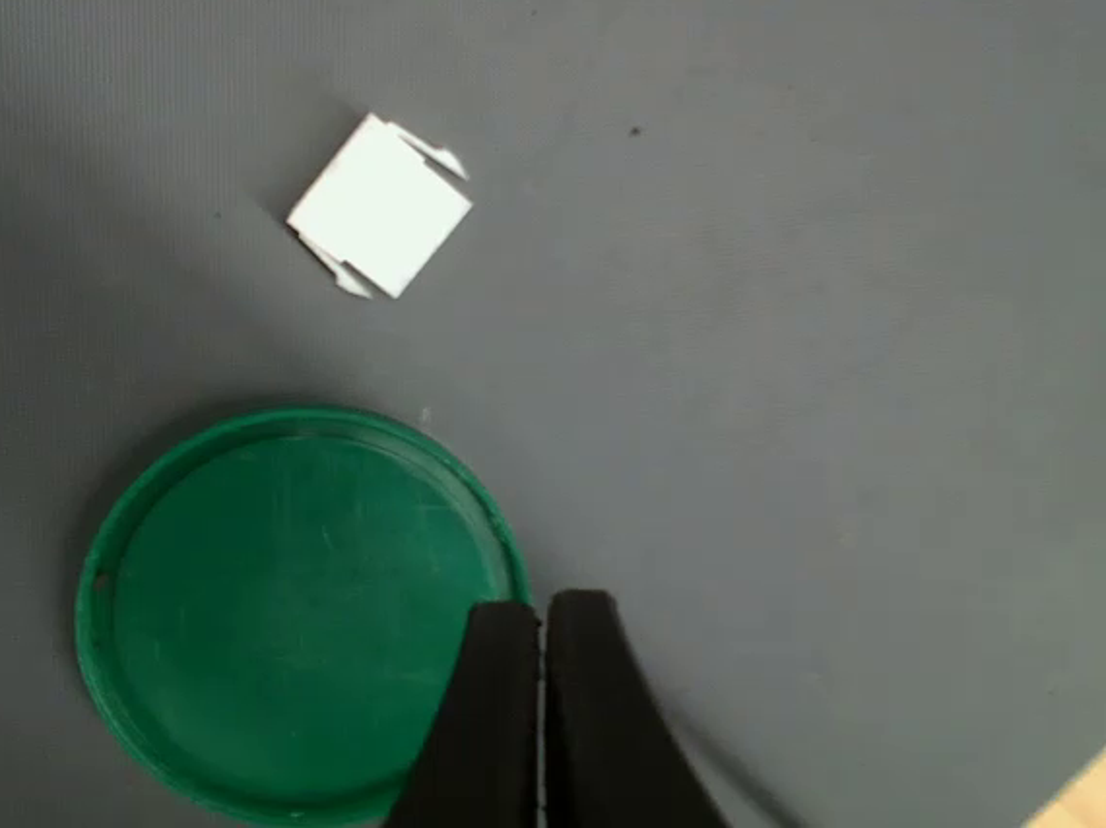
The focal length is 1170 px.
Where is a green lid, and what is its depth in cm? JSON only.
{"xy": [280, 584], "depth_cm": 23.1}
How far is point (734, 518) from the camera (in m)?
0.243
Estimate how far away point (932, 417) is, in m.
0.244
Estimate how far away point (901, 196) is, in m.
0.233
